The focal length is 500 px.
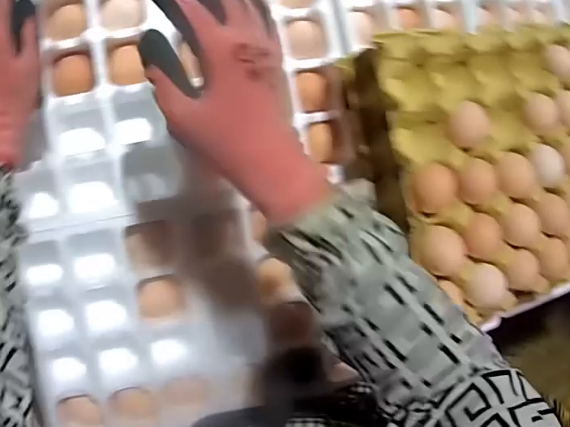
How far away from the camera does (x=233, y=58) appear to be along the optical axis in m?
0.272

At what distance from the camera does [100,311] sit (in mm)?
513

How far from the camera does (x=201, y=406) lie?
495 millimetres

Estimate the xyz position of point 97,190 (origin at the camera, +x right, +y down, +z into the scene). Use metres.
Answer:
(-0.185, -0.020, 0.466)

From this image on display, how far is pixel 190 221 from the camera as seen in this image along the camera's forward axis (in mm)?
489

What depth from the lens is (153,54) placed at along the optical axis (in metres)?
0.289

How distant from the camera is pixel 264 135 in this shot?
11.13 inches

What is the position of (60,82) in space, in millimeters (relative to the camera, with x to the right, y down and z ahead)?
(-222, -128, 446)

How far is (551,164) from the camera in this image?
1.445 ft

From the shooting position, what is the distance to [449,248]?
407mm

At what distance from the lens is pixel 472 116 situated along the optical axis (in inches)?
16.21
